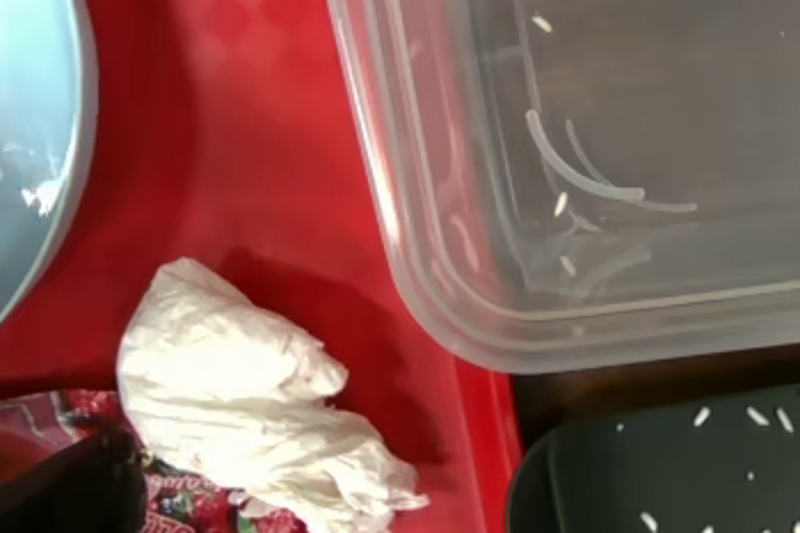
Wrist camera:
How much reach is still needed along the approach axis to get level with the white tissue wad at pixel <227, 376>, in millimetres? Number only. 73
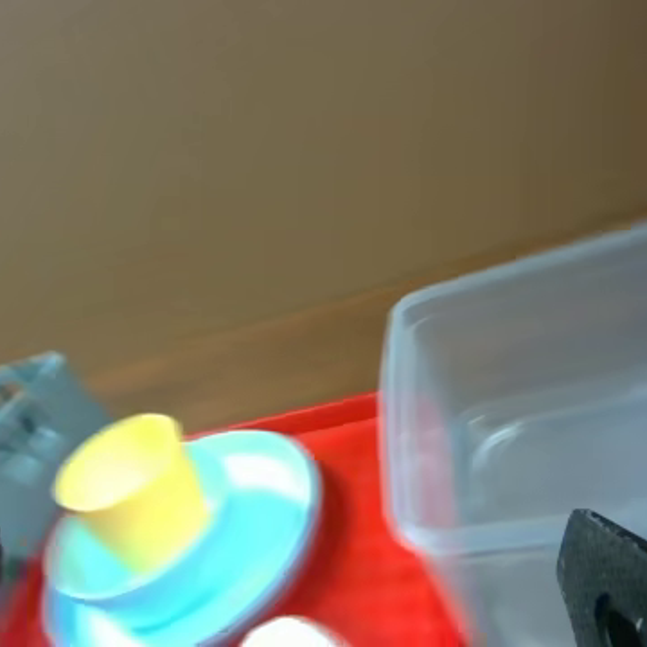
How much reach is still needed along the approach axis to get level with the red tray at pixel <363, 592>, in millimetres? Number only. 139
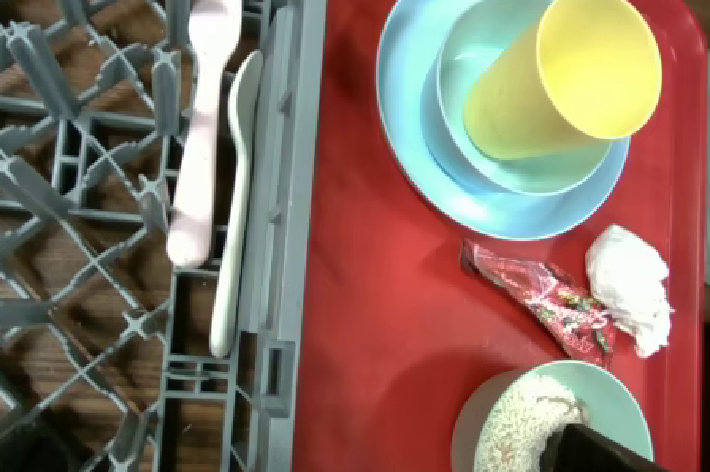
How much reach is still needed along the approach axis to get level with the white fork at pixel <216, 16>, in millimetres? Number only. 213
